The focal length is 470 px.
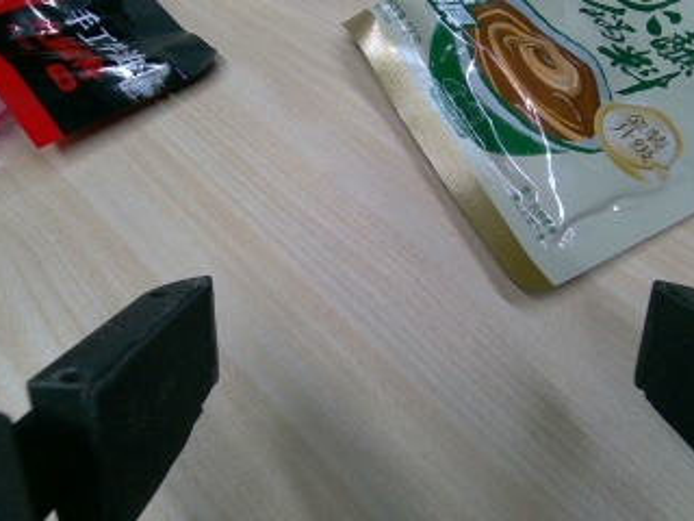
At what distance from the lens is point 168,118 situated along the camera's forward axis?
165 millimetres

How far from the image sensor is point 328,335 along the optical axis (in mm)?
124

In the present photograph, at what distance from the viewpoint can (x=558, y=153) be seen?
0.139 m

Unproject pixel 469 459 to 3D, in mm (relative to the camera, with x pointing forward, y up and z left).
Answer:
(107, -46, -28)

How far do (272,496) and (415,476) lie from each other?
0.106ft

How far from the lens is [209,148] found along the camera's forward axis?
0.516 feet

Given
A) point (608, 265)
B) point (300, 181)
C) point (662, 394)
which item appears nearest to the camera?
point (662, 394)

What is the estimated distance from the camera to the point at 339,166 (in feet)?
0.495

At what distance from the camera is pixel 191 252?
0.139 m

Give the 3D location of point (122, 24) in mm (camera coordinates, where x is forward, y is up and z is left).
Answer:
(179, 87, 82)

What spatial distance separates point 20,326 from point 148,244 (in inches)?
1.50

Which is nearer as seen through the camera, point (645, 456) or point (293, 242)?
point (645, 456)

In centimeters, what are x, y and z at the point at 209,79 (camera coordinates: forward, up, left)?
(17.4, 6.6, 4.9)

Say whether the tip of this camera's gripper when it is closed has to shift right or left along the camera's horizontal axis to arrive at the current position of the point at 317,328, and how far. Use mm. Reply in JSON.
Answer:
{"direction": "left", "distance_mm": 24}

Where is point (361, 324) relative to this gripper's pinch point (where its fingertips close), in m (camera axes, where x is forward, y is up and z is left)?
(0.013, -0.010, 0.013)

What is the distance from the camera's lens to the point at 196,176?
152mm

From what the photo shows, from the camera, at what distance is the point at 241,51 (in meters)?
0.180

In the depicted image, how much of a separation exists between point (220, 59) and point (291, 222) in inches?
3.14

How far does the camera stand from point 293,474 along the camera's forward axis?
0.108 meters

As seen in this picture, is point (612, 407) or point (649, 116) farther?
point (649, 116)

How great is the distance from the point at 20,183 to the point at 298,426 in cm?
11.8

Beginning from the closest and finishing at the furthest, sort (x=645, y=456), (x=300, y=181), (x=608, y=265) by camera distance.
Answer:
(x=645, y=456) < (x=608, y=265) < (x=300, y=181)

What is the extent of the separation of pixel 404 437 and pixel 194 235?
8.2 cm

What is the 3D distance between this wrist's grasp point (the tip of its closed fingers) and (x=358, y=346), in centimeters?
2.3

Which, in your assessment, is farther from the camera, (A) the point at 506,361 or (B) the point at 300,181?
(B) the point at 300,181

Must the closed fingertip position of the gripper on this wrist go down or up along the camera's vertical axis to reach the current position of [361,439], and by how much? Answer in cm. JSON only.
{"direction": "down", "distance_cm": 3.6}

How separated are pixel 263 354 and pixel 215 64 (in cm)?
11.4
